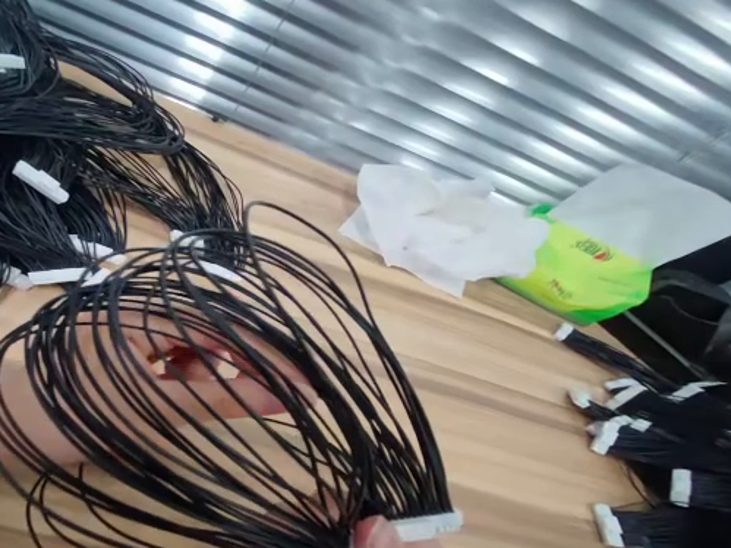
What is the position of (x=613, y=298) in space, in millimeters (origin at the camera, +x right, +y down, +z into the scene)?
(207, 36, 502)

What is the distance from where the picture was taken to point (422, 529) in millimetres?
137

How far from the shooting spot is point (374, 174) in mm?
427

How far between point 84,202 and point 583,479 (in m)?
0.418

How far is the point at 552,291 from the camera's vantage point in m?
0.485

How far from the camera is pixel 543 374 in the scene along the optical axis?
426mm

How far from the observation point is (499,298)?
0.479 meters

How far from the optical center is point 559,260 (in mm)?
501

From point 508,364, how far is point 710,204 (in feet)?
0.731

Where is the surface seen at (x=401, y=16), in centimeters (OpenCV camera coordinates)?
(8.2, -131.9, 226.4)

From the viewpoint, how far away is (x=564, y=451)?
36.8 cm

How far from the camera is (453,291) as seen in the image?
17.22 inches

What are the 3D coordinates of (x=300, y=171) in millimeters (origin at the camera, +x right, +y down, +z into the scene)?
(-62, -121, 449)

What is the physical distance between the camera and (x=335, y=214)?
43.2 cm
